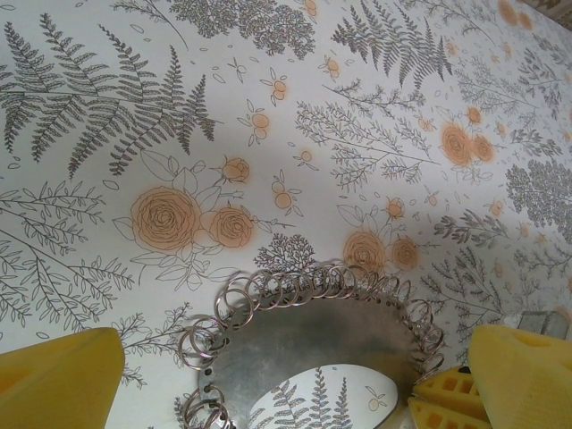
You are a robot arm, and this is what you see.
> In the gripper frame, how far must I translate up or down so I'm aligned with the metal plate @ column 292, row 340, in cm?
10.0 centimetres down
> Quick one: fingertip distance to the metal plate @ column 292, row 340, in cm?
approx. 14.1 centimetres
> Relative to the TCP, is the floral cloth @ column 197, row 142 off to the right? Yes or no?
no
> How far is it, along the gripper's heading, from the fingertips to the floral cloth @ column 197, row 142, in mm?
approx. 158 millimetres
